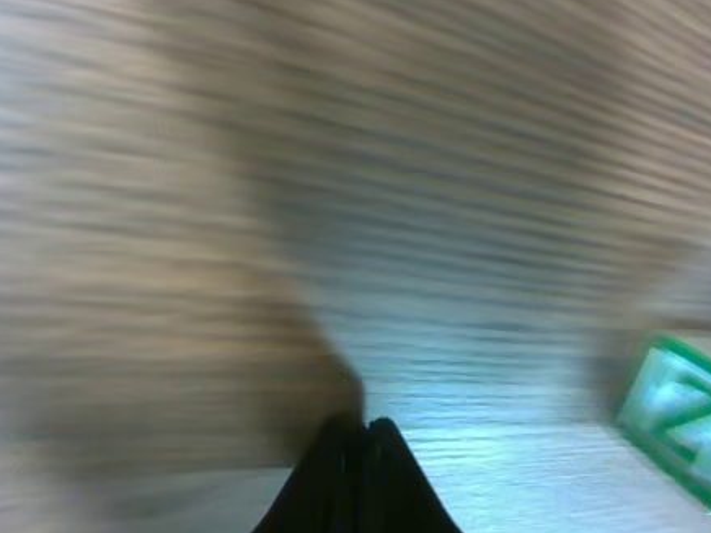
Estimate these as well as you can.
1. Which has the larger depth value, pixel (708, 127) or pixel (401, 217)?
pixel (708, 127)
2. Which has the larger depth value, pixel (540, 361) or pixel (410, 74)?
pixel (540, 361)
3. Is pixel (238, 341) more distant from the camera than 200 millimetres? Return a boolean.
false
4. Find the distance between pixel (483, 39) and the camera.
78 millimetres
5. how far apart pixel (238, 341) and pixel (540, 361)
66 millimetres
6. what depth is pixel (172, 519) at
90 millimetres
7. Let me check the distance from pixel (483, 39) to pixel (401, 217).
29 millimetres
